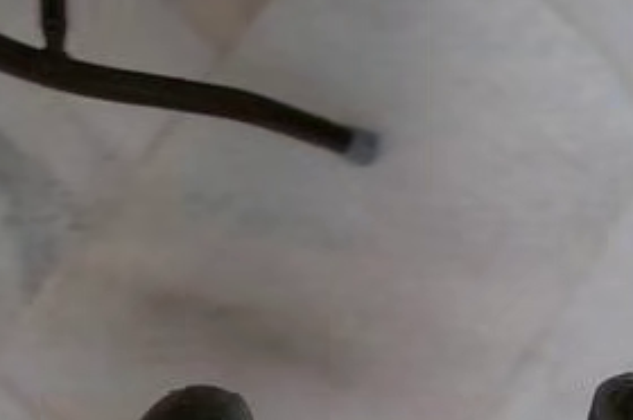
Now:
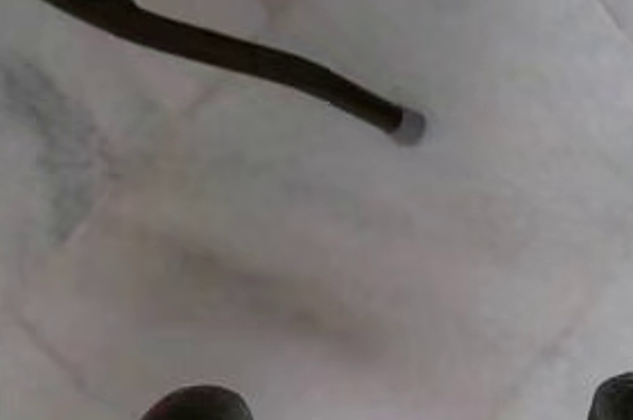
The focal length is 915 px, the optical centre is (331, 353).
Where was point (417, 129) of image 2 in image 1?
[371, 149]
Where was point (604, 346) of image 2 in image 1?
[584, 345]
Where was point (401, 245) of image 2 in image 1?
[368, 265]
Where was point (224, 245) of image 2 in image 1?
[192, 283]
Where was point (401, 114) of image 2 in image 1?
[353, 135]
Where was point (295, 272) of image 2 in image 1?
[264, 303]
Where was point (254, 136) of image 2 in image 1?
[212, 173]
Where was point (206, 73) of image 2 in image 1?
[161, 116]
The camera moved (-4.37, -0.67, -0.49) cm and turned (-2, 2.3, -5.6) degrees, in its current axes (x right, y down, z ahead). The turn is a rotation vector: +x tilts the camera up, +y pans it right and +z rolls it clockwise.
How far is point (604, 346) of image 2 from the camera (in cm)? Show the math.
Same point in image 1: (584, 345)
Lens distortion: small
With the camera's turn undone = (584, 345) rotated by (2, -2.3, 5.6) degrees = (546, 336)
Parallax in x = 546 - 604 = -58 px
Pixels from centre = 546 - 331 = 215 px
Depth = (focal length * move right - pixels from centre * move ahead) / parallax = (915 * (-4.37) - 215 * (-0.49)) / (-58) = (-3998.55 - (-105.35)) / (-58) = -3893.2 / (-58) = 67.1 cm
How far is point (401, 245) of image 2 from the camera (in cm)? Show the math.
Same point in image 1: (368, 265)
Lens distortion: small
With the camera's turn undone = (368, 265) rotated by (2, -2.3, 5.6) degrees = (341, 235)
Parallax in x = 341 - 401 = -60 px
Pixels from centre = 341 - 331 = 10 px
Depth = (focal length * move right - pixels from centre * move ahead) / parallax = (915 * (-4.37) - 10 * (-0.49)) / (-60) = (-3998.55 - (-4.9)) / (-60) = -3993.65 / (-60) = 66.6 cm
